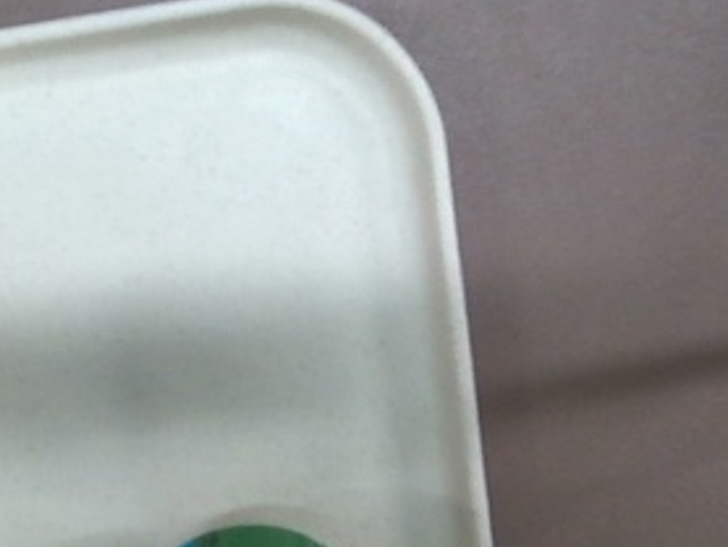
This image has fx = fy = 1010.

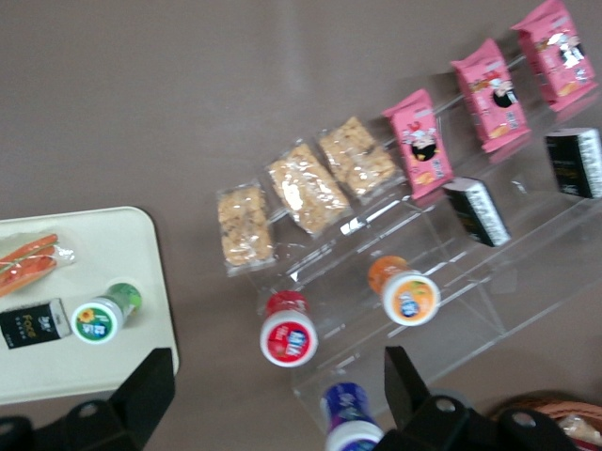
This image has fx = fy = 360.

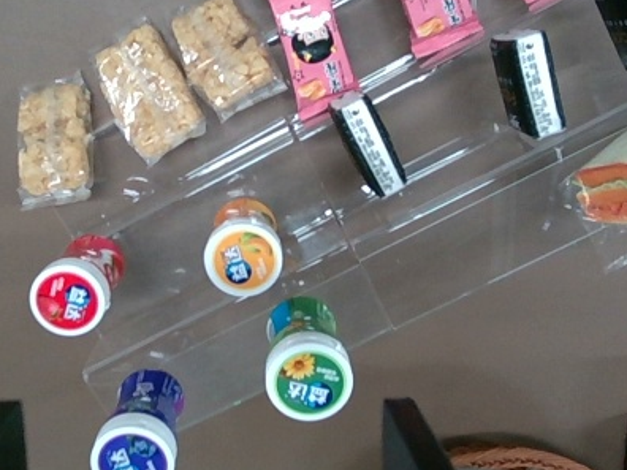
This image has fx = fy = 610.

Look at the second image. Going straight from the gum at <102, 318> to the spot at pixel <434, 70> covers 53.0 cm.
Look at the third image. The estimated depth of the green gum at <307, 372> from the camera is 38.5 cm.
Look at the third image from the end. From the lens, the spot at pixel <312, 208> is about 21.5 cm away.
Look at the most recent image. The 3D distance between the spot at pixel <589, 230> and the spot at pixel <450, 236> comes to 16.6 cm.
